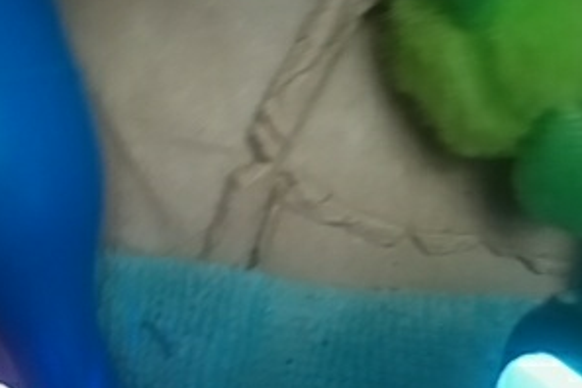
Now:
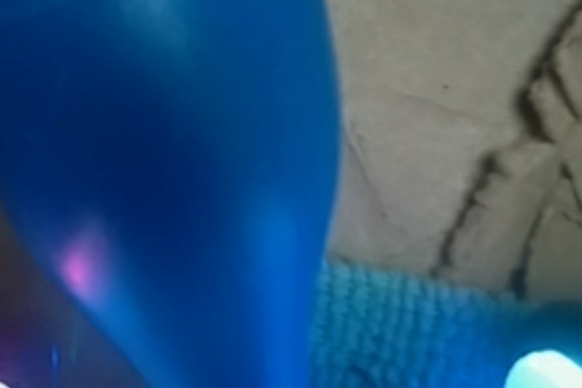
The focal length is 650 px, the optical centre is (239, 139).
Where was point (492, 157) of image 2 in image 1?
[232, 175]
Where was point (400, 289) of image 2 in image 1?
[172, 268]
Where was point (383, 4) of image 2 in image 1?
[153, 80]
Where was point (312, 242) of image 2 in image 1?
[80, 231]
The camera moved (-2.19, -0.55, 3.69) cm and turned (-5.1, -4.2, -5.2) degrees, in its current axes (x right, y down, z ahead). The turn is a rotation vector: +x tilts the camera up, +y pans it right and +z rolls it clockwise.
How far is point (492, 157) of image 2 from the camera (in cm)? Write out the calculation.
In image 1: (232, 175)
Lens distortion: small
Without the rotation = (232, 175) rotated by (5.1, 4.2, 5.2) degrees = (279, 119)
Disparity in x = 279 − 492 = -213 px
Pixels from centre = 279 − 239 = 40 px
Depth = (focal length × move right − pixels from centre × move ahead) ÷ disparity = (650 × (-2.19) − 40 × 3.69) ÷ (-213) = (-1423.5 − 147.6) ÷ (-213) = -1571.1 ÷ (-213) = 7.4 cm
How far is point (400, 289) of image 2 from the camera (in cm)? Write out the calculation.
In image 1: (172, 268)
Lens distortion: small
Without the rotation = (172, 268) rotated by (5.1, 4.2, 5.2) degrees = (212, 204)
Disparity in x = 212 − 400 = -188 px
Pixels from centre = 212 − 239 = -27 px
Depth = (focal length × move right − pixels from centre × move ahead) ÷ disparity = (650 × (-2.19) − (-27) × 3.69) ÷ (-188) = (-1423.5 − (-99.63)) ÷ (-188) = -1323.87 ÷ (-188) = 7.0 cm
